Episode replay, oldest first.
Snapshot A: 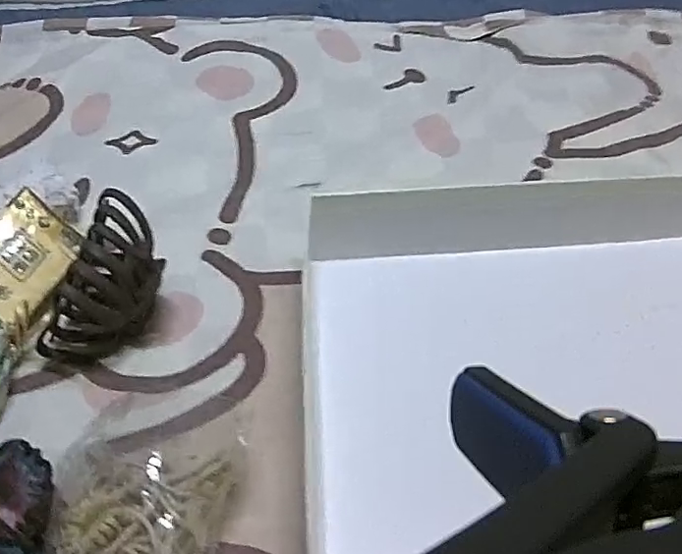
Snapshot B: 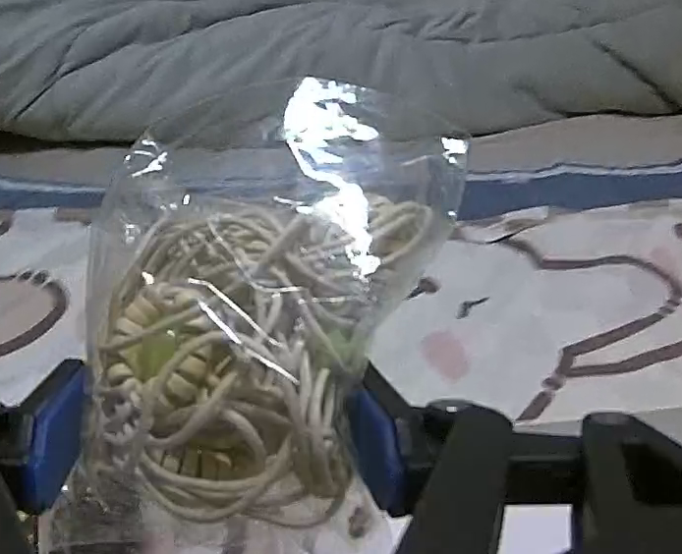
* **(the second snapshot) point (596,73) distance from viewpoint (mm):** 781
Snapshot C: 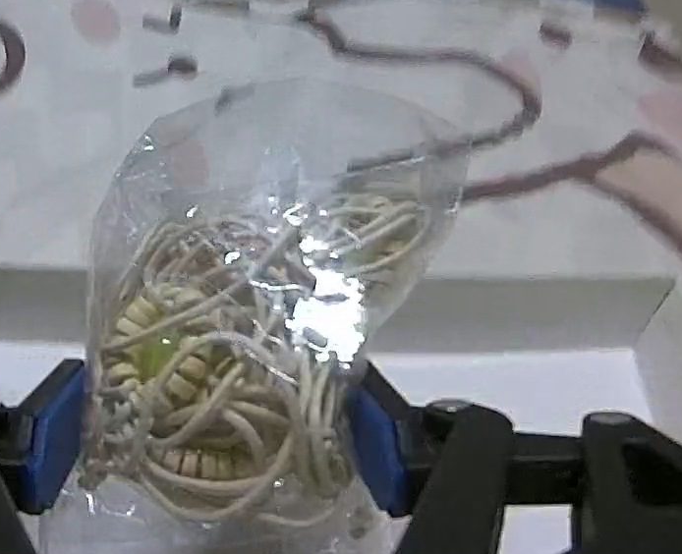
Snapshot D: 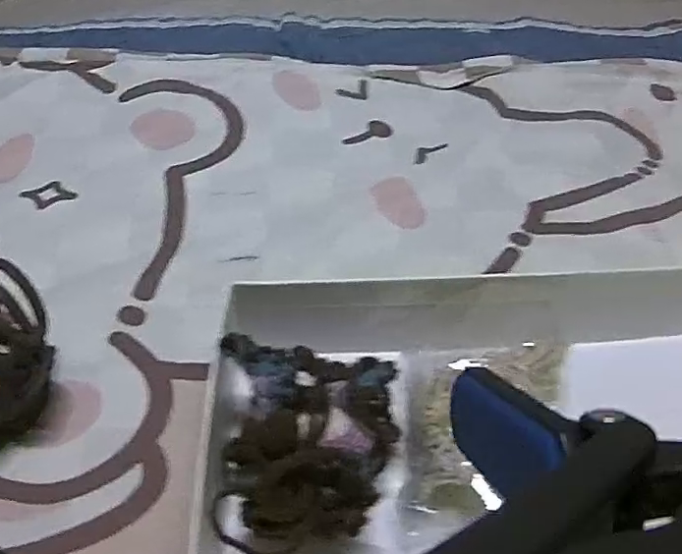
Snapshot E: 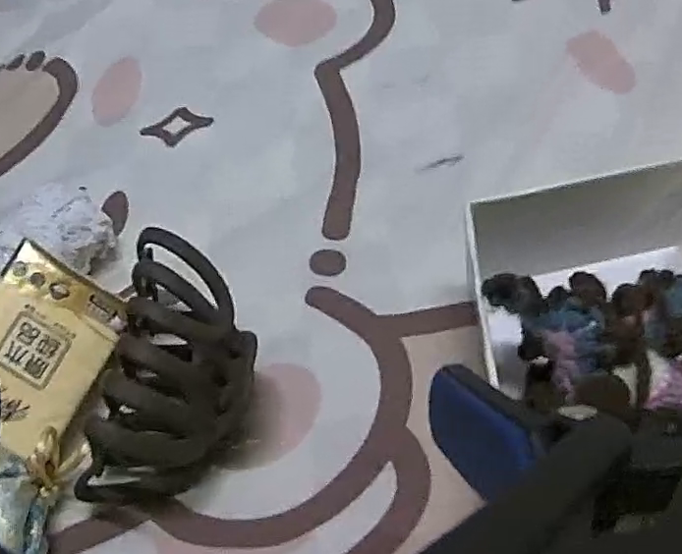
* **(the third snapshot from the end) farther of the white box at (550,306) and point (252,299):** white box at (550,306)
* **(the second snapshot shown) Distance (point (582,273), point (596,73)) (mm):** 326
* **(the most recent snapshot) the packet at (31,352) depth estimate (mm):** 256
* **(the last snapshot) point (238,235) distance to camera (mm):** 316
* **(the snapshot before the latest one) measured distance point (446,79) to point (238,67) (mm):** 162
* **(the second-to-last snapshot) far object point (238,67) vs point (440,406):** point (238,67)
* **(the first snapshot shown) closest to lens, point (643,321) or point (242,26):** point (643,321)
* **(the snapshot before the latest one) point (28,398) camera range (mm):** 304
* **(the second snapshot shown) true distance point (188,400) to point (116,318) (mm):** 20
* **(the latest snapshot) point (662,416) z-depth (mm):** 200
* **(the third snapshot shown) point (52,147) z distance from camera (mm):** 353
